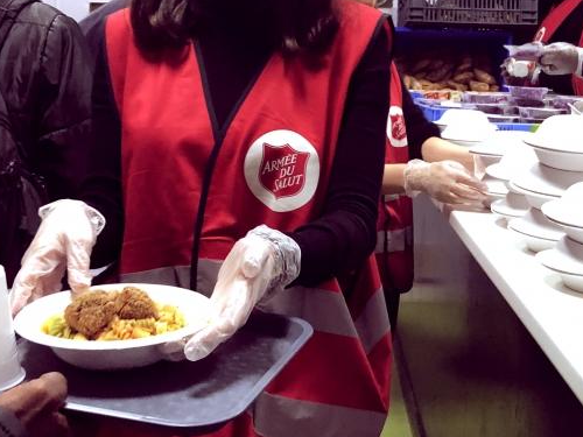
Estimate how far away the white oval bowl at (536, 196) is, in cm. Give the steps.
Endpoints: (507, 184), (556, 197)
Actual span ≈ 9.3 cm
Span in the image = √((556 − 507)² + (197 − 184)²) = 51 px
Focal length ≈ 840 px
Distance = focal length × actual span / span in the image = 840 × 9.3 / 51 = 153.2 cm
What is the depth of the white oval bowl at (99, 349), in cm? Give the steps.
Endpoints: (12, 324), (205, 318)
Actual span ≈ 23.6 cm
Span in the image = √((205 − 12)² + (324 − 318)²) = 193 px
Distance = focal length × actual span / span in the image = 840 × 23.6 / 193 = 102.7 cm
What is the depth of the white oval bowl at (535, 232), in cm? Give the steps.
Endpoints: (506, 222), (556, 245)
Actual span ≈ 9.9 cm
Span in the image = √((556 − 506)² + (245 − 222)²) = 55 px
Distance = focal length × actual span / span in the image = 840 × 9.9 / 55 = 151.2 cm
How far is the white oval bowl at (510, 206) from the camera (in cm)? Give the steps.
Endpoints: (490, 203), (529, 207)
Actual span ≈ 8.1 cm
Span in the image = √((529 − 490)² + (207 − 203)²) = 39 px
Distance = focal length × actual span / span in the image = 840 × 8.1 / 39 = 174.5 cm
